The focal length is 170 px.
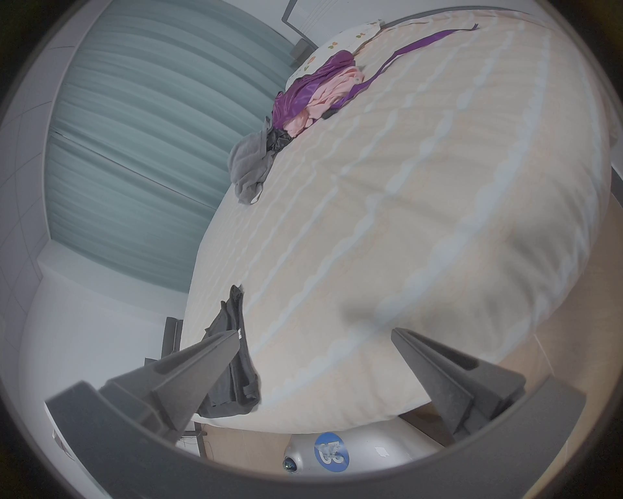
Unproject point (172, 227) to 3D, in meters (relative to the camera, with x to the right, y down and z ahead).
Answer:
(-1.572, -0.253, 1.573)

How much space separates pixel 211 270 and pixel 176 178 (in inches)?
53.45

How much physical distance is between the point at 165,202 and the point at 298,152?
1.817 meters

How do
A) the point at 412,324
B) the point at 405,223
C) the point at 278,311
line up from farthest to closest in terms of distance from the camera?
the point at 278,311, the point at 405,223, the point at 412,324

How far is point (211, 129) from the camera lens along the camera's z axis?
1.132 m

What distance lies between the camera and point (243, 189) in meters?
0.435

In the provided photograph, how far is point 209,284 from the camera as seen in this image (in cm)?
56.8

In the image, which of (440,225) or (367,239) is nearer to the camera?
(440,225)

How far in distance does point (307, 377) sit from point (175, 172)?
6.226 feet

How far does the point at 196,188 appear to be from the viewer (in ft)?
4.676

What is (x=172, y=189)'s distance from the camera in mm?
1324

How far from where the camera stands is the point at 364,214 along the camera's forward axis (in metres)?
0.160

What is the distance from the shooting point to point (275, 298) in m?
0.226

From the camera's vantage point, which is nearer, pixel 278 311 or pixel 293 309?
pixel 293 309

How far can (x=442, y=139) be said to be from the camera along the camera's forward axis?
0.376ft

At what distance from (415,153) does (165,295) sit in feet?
10.058

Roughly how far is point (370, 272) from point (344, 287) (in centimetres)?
2.8

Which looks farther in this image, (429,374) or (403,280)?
(403,280)

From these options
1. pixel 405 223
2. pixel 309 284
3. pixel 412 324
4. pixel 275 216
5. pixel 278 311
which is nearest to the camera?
pixel 412 324

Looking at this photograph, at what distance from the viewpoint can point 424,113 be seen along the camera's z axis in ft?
0.444

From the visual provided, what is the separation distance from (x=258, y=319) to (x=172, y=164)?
1.773 meters

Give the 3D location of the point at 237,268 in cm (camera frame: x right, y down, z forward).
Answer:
(-17.8, 4.5, 38.3)

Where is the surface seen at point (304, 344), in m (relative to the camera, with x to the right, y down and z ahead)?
(-0.006, 0.097, 0.159)
